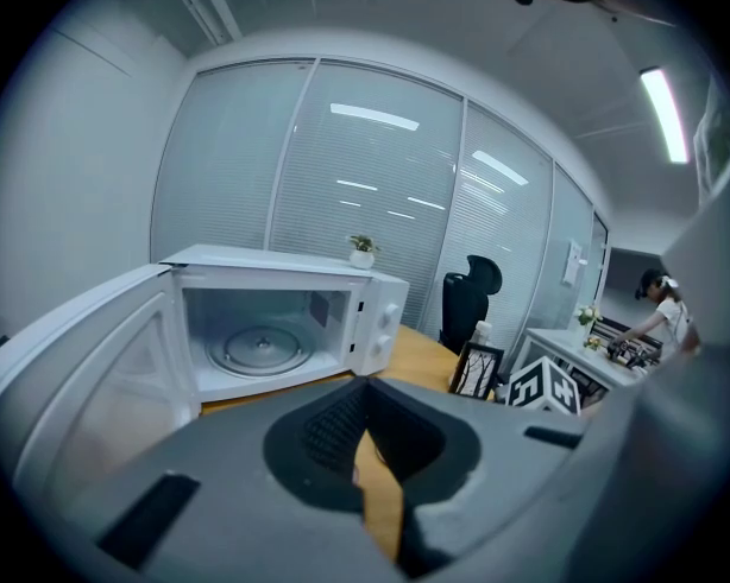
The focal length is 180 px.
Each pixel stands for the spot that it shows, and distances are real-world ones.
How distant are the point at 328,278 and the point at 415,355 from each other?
439 millimetres

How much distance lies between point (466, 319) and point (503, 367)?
4.251 feet

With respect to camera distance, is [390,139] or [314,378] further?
[390,139]

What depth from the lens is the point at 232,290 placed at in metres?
0.430

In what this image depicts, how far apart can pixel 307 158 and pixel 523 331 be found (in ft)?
7.441

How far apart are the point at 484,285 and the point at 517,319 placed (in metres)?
1.039

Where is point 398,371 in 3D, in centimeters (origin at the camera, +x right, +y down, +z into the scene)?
(9.6, 22.8, 48.3)

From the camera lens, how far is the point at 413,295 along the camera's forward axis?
3.779ft

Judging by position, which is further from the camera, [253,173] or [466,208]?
[466,208]

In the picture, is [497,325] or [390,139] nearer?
[390,139]

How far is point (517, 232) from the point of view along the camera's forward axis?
1.127 meters

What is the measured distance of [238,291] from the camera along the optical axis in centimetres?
44.2

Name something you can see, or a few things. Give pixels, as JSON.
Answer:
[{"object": "glass turntable", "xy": [264, 344]}]

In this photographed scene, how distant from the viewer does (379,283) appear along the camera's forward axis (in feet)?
1.173

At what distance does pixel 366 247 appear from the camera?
0.410 m

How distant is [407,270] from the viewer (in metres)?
1.105

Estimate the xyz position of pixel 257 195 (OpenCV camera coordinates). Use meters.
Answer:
(-0.635, -0.564, 0.889)

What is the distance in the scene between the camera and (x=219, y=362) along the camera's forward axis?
0.286m
